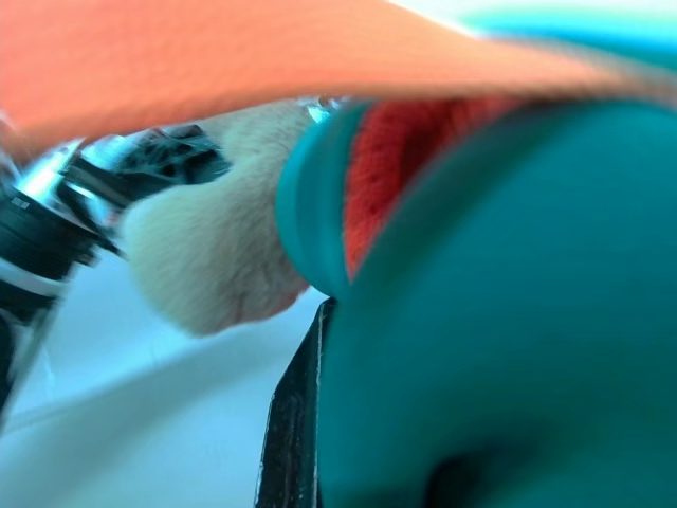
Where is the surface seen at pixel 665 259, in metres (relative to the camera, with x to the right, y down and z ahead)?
(0.040, 0.001, 0.049)

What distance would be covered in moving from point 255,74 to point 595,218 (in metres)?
0.05

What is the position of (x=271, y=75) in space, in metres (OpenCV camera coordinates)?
(-0.009, -0.027, 0.063)

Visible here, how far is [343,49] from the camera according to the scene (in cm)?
6.5

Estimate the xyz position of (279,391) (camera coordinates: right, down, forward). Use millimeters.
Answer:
(-10, 25, 75)

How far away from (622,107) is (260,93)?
53mm

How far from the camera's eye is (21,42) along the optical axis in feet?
0.19

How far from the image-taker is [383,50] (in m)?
0.07

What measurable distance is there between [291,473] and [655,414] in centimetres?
4.9

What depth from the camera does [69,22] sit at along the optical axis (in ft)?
0.19

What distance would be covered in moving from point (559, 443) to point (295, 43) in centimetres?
6.9

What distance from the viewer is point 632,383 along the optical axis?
0.168 ft

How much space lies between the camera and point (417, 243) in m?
0.06

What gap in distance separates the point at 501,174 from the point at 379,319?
2.7 cm

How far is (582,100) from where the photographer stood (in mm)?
65

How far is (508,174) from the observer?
0.186 feet

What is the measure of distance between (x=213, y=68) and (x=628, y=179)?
0.189ft

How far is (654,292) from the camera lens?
5.0cm
